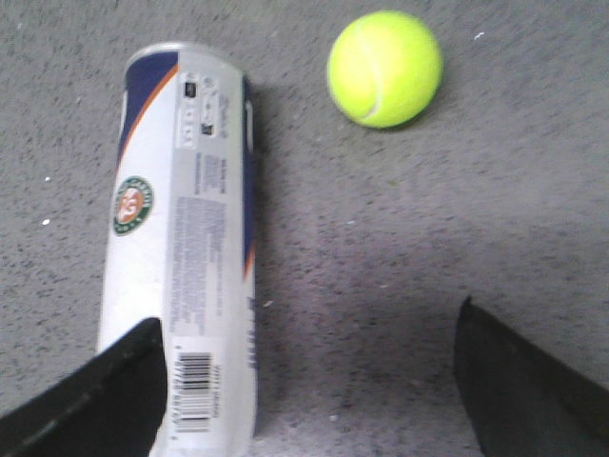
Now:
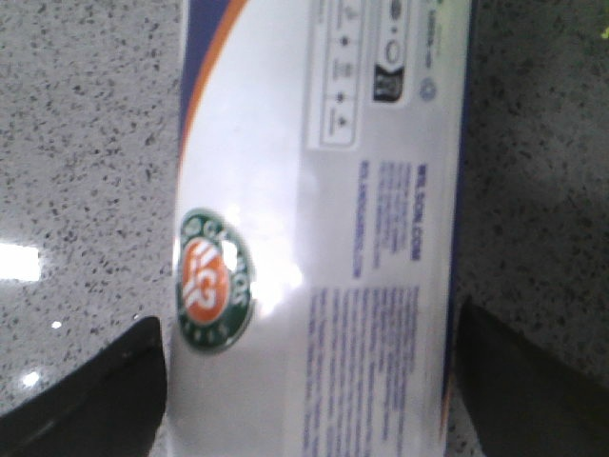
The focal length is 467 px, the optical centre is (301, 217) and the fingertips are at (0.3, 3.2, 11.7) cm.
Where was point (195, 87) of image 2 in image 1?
[130, 129]
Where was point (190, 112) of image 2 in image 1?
[127, 139]
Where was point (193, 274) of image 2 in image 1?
[124, 204]
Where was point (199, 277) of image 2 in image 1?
[127, 203]
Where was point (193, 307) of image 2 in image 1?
[123, 216]
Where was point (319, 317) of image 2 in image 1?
[181, 208]
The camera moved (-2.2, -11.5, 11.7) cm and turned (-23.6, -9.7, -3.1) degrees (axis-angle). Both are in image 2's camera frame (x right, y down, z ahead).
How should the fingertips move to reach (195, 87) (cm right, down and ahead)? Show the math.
Same point in image 1: (130, 129)
Lens distortion: small
With the camera's turn undone = (130, 129) rotated by (23.6, 9.7, 3.1) degrees = (204, -99)
Disparity in y = -99 - 87 = -186 px
Pixels from centre = -99 - 217 = -316 px
Depth = (focal length * move down - pixels from centre * move ahead) / disparity = (467 * (-11.5) - (-316) * 11.7) / (-186) = (-5370.5 - (-3697.2)) / (-186) = -1673.3 / (-186) = 9.0 cm
Right of the camera = (x - centre x) * depth / focal length = (195 - 301) * 9.0 / 467 = -2.0 cm
Down from the camera = (y - centre y) * depth / focal length = (87 - 217) * 9.0 / 467 = -2.5 cm
Offset = (right, down, depth) - fingertips = (-2.0, -2.5, 9.0) - (0.3, 3.2, 11.7) = (-2.3, -5.7, -2.7) cm
Between the fingers? no
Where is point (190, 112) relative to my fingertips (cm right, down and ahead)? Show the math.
Same point in image 1: (127, 139)
Lens distortion: small
With the camera's turn undone = (127, 139) rotated by (23.6, 9.7, 3.1) degrees = (202, -86)
Disparity in y = -86 - 112 = -198 px
Pixels from centre = -86 - 217 = -303 px
Depth = (focal length * move down - pixels from centre * move ahead) / disparity = (467 * (-11.5) - (-303) * 11.7) / (-198) = (-5370.5 - (-3545.1)) / (-198) = -1825.4 / (-198) = 9.2 cm
Right of the camera = (x - centre x) * depth / focal length = (190 - 301) * 9.2 / 467 = -2.2 cm
Down from the camera = (y - centre y) * depth / focal length = (112 - 217) * 9.2 / 467 = -2.1 cm
Offset = (right, down, depth) - fingertips = (-2.2, -2.1, 9.2) - (0.3, 3.2, 11.7) = (-2.5, -5.3, -2.5) cm
Between the fingers? no
